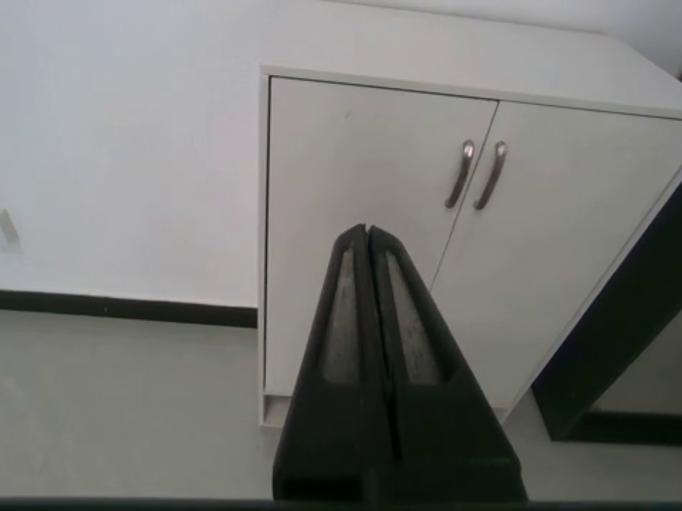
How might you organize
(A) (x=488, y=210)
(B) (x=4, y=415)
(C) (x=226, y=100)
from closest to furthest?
(A) (x=488, y=210) < (C) (x=226, y=100) < (B) (x=4, y=415)

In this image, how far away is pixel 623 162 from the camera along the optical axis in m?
0.569

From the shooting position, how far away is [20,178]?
883mm

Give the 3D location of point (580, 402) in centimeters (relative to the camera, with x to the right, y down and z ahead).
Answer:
(49.0, 30.2, 96.5)

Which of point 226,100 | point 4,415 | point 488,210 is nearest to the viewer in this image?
point 488,210

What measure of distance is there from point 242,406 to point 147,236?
1.407ft

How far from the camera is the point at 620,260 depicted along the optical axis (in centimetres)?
67.8

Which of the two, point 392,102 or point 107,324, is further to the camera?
point 107,324

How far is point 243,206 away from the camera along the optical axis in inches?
36.98

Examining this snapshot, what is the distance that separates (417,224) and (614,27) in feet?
1.525

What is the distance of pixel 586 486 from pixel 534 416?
0.170 m

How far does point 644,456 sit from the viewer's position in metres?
1.094

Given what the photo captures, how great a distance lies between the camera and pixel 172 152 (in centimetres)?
85.5

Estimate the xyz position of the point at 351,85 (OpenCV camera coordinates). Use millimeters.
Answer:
(10, -175, 485)

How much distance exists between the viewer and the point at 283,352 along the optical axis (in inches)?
31.56

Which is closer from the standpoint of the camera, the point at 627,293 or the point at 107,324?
the point at 627,293

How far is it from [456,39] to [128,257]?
2.621 ft

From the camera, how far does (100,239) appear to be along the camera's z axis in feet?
3.245

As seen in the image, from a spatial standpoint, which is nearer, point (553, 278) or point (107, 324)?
point (553, 278)

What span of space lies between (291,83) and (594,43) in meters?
0.485

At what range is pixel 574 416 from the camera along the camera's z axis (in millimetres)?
978

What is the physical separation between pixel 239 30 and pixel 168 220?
0.417 m

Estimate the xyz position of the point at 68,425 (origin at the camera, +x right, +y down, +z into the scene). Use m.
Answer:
(-0.569, 0.355, 0.956)
